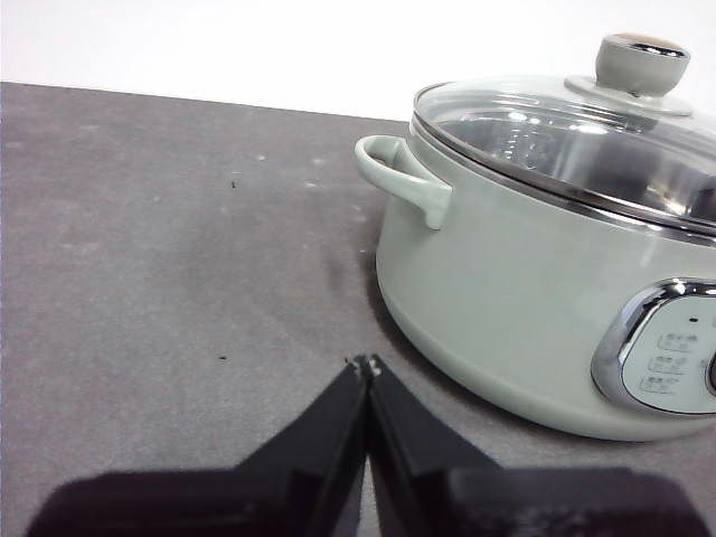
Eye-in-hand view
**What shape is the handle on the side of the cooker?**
A curved loop

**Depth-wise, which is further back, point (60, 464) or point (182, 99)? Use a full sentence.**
Between point (60, 464) and point (182, 99), the greater distance from the camera belongs to point (182, 99).

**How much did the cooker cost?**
Can't tell from the photo

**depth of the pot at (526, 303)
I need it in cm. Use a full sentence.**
The z-distance from the camera to the pot at (526, 303) is 24 cm.

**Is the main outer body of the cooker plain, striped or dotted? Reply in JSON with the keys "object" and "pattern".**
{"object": "cooker body", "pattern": "plain"}

